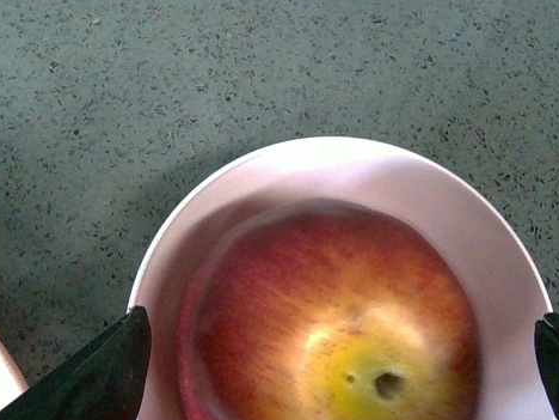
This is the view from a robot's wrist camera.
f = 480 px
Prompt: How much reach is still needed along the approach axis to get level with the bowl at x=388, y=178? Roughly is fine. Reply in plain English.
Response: Around 2 inches to go.

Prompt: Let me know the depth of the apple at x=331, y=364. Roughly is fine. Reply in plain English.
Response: Roughly 4 inches.

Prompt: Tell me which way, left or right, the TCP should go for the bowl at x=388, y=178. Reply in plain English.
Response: Pretty sure it's right.

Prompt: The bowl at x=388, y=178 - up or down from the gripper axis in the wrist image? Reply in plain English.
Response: Should be up.

